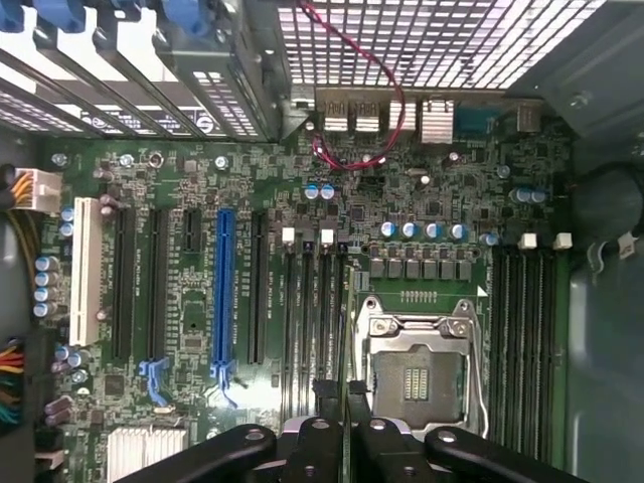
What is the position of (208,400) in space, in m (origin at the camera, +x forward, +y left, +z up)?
(0.238, 0.068, -0.093)

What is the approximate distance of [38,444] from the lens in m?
0.23

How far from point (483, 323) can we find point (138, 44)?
8.79 inches

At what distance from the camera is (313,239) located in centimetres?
22.1

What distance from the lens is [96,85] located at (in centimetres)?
16.3

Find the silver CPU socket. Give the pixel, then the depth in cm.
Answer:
(419, 367), 23.5 cm

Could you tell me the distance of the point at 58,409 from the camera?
23.3cm

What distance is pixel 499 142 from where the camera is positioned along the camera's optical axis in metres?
0.24

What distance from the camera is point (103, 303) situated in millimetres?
240

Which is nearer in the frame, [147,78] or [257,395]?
[147,78]

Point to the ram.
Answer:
[347,333]

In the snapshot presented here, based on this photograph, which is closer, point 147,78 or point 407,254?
point 147,78

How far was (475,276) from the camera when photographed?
0.24m

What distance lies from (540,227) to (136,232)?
9.60 inches

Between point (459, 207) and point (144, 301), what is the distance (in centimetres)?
19.9

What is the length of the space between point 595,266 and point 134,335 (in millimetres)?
270

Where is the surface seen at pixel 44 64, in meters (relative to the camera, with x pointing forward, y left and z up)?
(0.148, 0.104, 0.068)

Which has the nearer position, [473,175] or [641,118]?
[641,118]

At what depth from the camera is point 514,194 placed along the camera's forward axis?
235mm
